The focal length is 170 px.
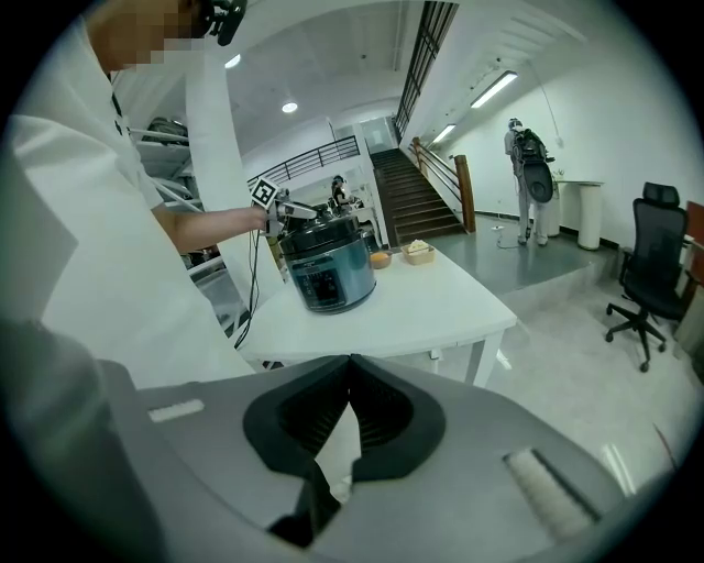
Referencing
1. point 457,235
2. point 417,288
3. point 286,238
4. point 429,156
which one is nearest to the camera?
point 286,238

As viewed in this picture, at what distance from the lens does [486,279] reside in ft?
4.020

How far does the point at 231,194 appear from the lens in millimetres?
856

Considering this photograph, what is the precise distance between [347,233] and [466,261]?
177.7 cm

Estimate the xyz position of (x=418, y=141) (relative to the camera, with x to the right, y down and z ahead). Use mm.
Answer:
(1766, -3621, 3621)

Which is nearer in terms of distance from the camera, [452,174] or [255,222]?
[255,222]

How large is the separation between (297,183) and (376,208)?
16.579ft

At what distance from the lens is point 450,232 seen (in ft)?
8.786

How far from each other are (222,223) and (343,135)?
725.9cm

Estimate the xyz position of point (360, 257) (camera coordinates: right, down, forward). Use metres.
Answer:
(0.019, -0.045, 0.438)

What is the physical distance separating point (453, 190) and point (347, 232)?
3452mm

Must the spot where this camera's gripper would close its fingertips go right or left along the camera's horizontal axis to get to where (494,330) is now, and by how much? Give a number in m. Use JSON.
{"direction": "right", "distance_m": 0.302}

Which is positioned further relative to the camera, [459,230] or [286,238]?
[459,230]

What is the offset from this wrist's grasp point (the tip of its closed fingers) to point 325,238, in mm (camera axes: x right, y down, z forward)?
(-60, -141, 281)

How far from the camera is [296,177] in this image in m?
6.019

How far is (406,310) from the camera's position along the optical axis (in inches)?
16.02

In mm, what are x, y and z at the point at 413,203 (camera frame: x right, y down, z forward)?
(1301, -1547, 3353)

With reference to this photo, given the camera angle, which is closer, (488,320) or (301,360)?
(488,320)

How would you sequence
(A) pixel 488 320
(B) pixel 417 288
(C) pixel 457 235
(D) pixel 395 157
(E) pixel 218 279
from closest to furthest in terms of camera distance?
(A) pixel 488 320 < (B) pixel 417 288 < (E) pixel 218 279 < (C) pixel 457 235 < (D) pixel 395 157

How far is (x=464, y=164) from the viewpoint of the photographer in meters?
2.090

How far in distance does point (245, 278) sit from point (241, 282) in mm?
46

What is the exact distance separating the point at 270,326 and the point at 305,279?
0.815ft

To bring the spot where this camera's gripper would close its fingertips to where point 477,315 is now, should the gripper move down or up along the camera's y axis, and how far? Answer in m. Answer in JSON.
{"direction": "down", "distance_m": 0.035}

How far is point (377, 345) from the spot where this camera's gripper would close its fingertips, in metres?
0.247

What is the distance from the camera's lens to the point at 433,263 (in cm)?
61.5

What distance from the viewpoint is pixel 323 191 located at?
631.2 centimetres

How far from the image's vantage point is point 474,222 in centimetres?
242.6
